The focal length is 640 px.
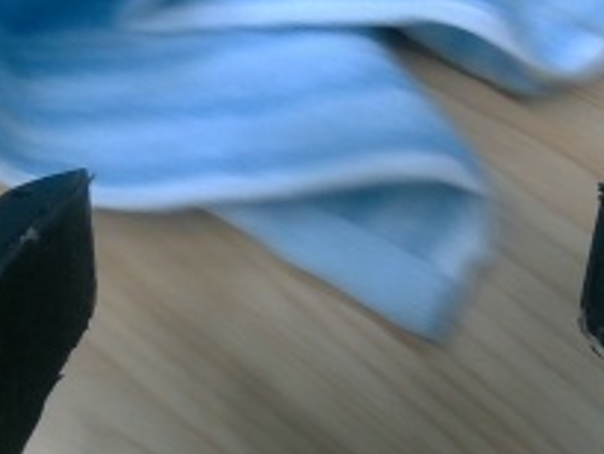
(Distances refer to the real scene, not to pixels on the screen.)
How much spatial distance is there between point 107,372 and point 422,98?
0.094 meters

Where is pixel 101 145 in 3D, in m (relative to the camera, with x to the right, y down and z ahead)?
(-0.050, -0.020, 0.157)

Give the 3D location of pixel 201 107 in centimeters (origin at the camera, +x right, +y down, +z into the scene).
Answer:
(-2.6, -3.1, 16.2)

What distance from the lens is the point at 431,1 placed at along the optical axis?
147 millimetres

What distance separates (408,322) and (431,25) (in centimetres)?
7.5

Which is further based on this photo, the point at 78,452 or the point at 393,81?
the point at 393,81

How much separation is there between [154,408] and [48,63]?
0.095 m

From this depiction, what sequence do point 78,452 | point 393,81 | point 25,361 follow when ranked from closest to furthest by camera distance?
point 25,361 < point 78,452 < point 393,81

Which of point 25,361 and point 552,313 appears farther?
point 552,313

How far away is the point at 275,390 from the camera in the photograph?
131 millimetres

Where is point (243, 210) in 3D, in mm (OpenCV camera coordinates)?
(-14, -4, 147)

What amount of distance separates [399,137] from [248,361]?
59mm

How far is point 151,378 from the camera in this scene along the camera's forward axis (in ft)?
0.437

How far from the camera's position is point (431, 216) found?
0.142 m

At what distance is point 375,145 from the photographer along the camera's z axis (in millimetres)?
143

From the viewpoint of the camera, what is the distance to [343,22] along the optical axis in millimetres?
163

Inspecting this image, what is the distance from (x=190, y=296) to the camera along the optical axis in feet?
0.462

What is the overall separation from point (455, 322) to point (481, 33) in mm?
64

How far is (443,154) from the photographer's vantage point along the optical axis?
14.0cm

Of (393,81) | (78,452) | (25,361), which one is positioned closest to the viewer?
(25,361)

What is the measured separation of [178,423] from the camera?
129 millimetres

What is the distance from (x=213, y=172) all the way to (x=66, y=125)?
0.042 meters

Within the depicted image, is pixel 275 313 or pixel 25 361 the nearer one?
pixel 25 361
